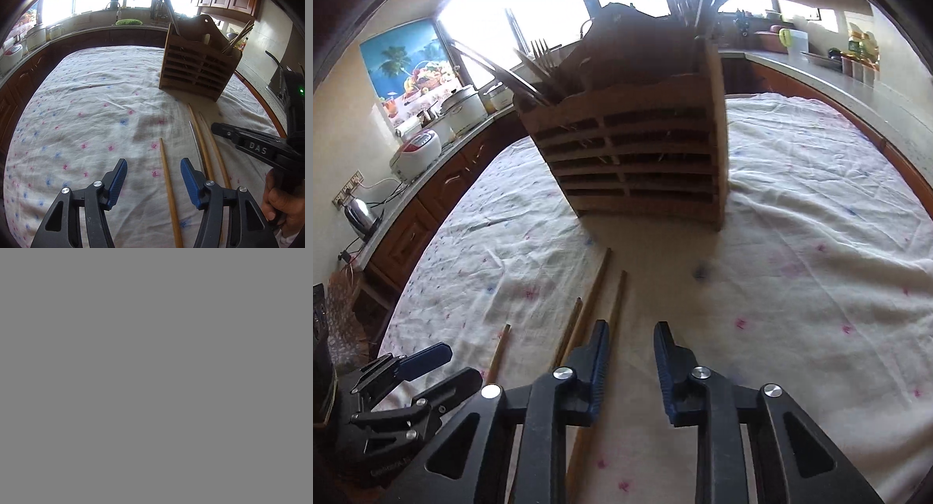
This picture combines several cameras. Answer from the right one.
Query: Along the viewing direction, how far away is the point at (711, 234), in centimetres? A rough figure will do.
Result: 17
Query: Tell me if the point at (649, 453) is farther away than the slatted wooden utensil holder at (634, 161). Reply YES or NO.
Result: NO
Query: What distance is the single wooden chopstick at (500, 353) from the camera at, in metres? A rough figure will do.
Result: 0.16
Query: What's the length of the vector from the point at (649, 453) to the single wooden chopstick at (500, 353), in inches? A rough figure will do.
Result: 5
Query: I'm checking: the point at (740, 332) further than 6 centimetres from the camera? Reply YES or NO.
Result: YES
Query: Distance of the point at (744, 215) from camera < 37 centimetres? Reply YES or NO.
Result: YES
